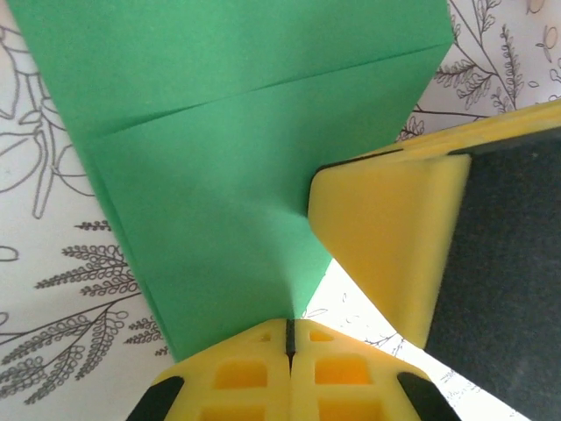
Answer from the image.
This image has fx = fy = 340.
Input: is the point at (92, 378) closer than 0.1 m to the camera
True or false?
Output: True.
Input: Find the depth of the point at (309, 96).
Output: 0.079 m.
Input: I want to know how far the point at (472, 36) is from the camera.
Output: 0.100 m.
Input: How far is the point at (337, 360) from me, looking through this camera?
Output: 0.071 m.
Input: Say the depth of the point at (371, 53).
Output: 0.084 m.
Input: So how far away from us is the point at (212, 256) in this picture?
Output: 0.079 m.
Input: Any idea how far the point at (371, 53) is from the point at (212, 256)?
Output: 0.063 m.
